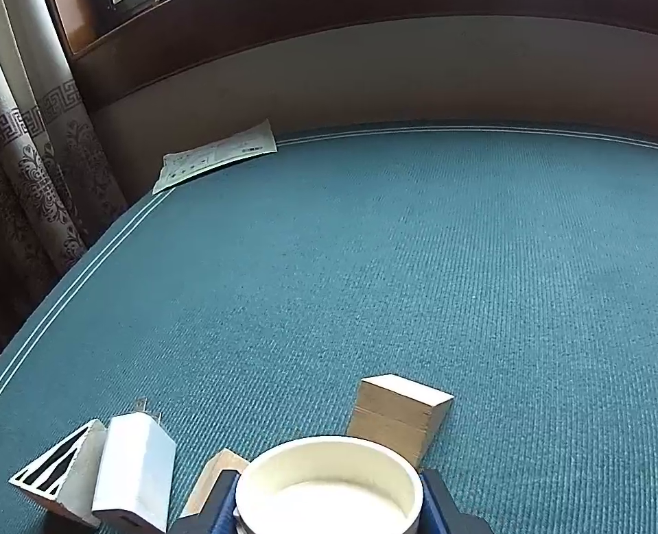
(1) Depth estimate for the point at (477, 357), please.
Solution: 6.7 in.
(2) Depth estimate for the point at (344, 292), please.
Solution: 8.8 in.
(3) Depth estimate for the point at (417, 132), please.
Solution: 16.2 in.
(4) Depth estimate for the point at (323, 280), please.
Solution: 9.4 in.
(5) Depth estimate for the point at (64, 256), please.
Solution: 23.7 in.
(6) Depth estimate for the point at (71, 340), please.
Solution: 10.2 in.
